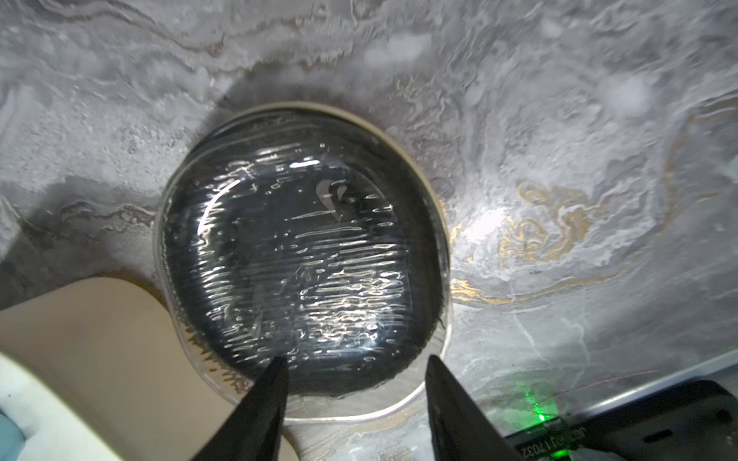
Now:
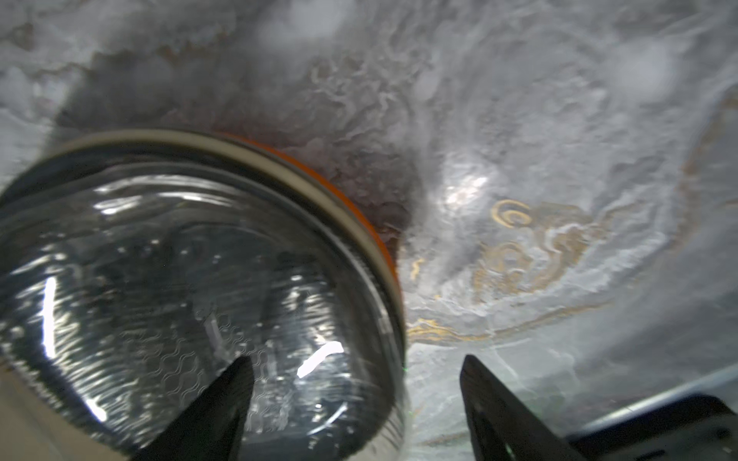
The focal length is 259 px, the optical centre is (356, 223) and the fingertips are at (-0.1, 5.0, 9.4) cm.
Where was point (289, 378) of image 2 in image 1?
[354, 303]
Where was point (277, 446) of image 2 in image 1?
[332, 366]
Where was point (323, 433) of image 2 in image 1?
[372, 356]
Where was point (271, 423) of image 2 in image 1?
[332, 343]
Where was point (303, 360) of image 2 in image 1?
[368, 288]
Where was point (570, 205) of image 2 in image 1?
[577, 189]
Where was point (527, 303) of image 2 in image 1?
[543, 271]
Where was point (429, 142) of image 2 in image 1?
[473, 134]
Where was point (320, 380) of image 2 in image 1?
[377, 307]
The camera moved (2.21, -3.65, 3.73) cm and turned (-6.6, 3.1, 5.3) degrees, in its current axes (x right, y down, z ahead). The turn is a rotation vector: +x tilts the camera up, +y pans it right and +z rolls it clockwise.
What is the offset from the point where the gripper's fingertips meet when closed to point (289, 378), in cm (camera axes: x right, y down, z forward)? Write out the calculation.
Same point in image 1: (354, 303)
Lens distortion: small
Without the rotation = (354, 303) rotated by (6.6, -3.1, -5.3) degrees = (346, 272)
Shift in y = 272 - 378 = -106 px
Pixels from centre = 272 - 223 = 49 px
Depth = (focal length * move down - pixels from centre * move ahead) / shift = (259 * (-3.65) - 49 * 3.73) / (-106) = (-945.35 - 182.77) / (-106) = -1128.12 / (-106) = 10.6 cm
Right of the camera: about -2.8 cm
Down from the camera: about 5.9 cm
From the fingertips = (right, down, depth) - fingertips = (-2.8, 5.9, 10.6) - (-0.1, 5.0, 9.4) = (-2.7, 0.9, 1.2) cm
Between the fingers? maybe
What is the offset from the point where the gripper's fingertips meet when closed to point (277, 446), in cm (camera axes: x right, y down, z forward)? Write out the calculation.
Same point in image 1: (332, 366)
Lens distortion: small
Without the rotation = (332, 366) rotated by (6.6, -3.1, -5.3) degrees = (331, 332)
Shift in y = 332 - 446 = -114 px
Pixels from centre = 332 - 223 = 109 px
Depth = (focal length * move down - pixels from centre * move ahead) / shift = (259 * (-3.65) - 109 * 3.73) / (-114) = (-945.35 - 406.57) / (-114) = -1351.92 / (-114) = 11.9 cm
Right of the camera: about -3.6 cm
Down from the camera: about 9.7 cm
From the fingertips = (right, down, depth) - fingertips = (-3.6, 9.7, 11.9) - (-0.1, 5.0, 9.4) = (-3.5, 4.7, 2.5) cm
Between the fingers? no
